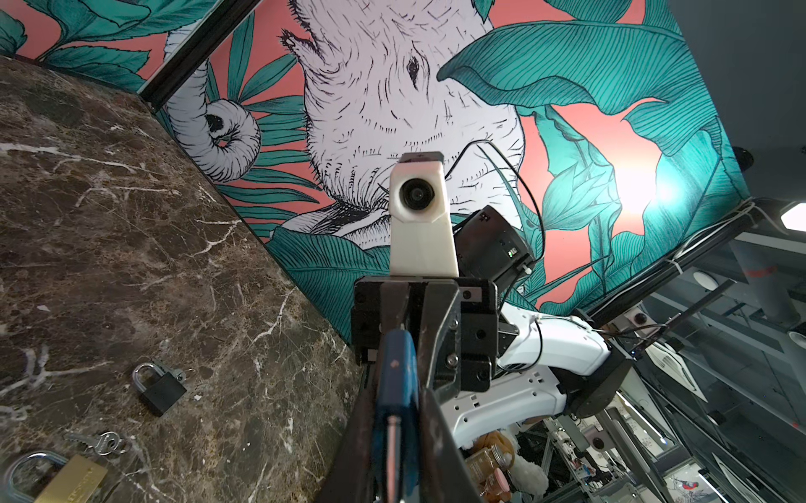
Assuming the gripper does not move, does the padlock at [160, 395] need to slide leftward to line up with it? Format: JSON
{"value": false}

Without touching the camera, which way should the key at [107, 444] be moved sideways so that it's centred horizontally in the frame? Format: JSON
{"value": "right"}

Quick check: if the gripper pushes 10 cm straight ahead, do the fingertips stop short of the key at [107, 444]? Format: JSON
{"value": false}

